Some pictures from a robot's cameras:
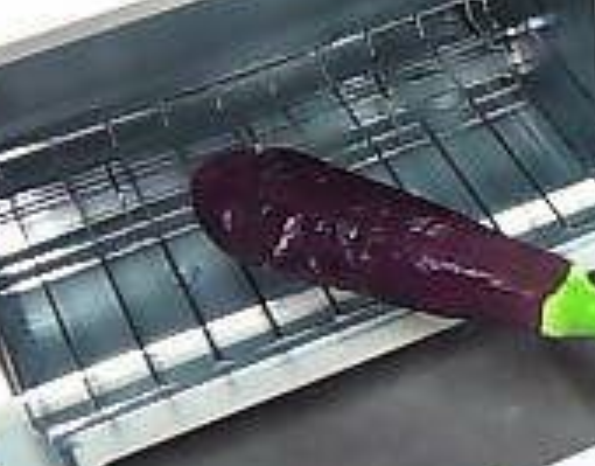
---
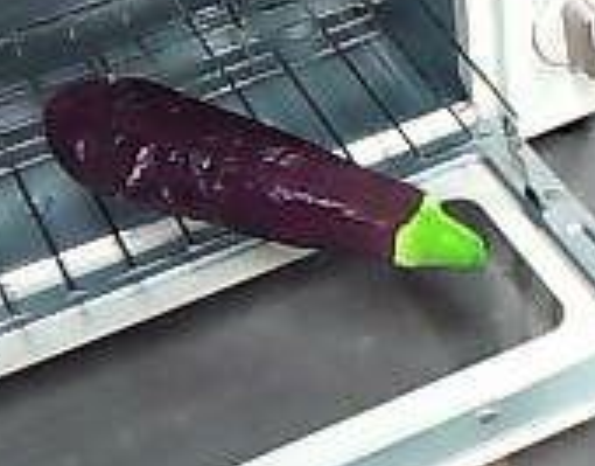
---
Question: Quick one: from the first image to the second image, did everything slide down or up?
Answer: up

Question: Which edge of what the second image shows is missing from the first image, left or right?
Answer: right

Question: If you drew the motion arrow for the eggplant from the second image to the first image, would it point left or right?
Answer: right

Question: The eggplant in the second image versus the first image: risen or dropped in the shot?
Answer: risen

